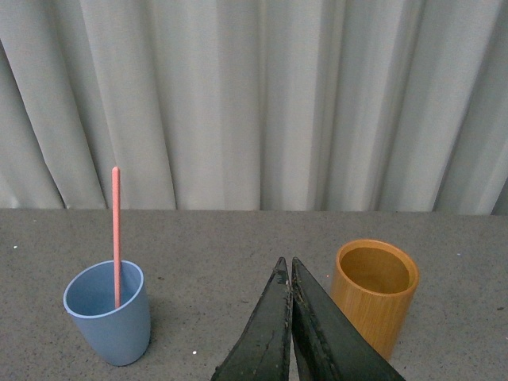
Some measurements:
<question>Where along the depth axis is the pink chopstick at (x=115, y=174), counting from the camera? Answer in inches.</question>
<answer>Relative to the camera, the pink chopstick at (x=115, y=174) sits at a depth of 12.9in.</answer>
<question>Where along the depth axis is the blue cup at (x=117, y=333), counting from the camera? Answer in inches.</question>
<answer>Relative to the camera, the blue cup at (x=117, y=333) sits at a depth of 12.4in.</answer>
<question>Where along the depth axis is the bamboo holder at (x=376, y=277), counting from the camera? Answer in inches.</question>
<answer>Relative to the camera, the bamboo holder at (x=376, y=277) sits at a depth of 14.3in.</answer>
